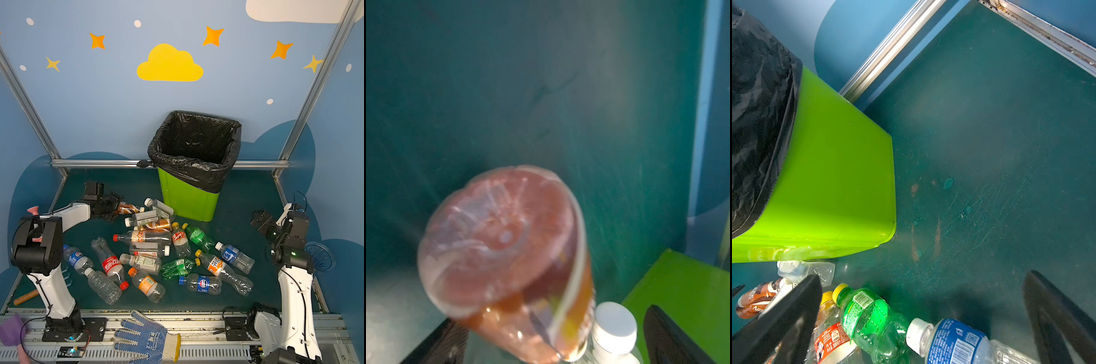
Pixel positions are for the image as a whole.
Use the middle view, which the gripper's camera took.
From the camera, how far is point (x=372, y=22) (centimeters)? 7.0
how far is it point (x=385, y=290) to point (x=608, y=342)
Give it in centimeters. 17.4
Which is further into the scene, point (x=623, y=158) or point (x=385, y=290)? point (x=623, y=158)
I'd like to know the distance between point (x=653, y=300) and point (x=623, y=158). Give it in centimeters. 20.4
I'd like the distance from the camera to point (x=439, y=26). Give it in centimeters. 8.0
